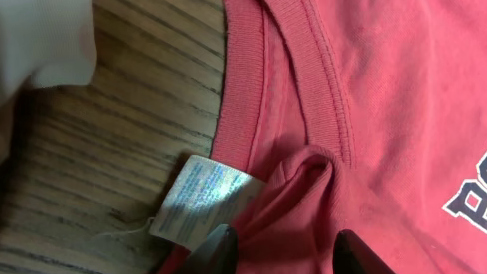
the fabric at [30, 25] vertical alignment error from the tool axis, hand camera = Up by 2.4 in
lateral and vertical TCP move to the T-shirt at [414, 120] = Right by 2.3 in / up by 0.4 in
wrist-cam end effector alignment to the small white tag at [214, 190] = Left by 1.0 in / up by 0.0 in
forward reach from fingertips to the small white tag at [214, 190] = 1.0 in
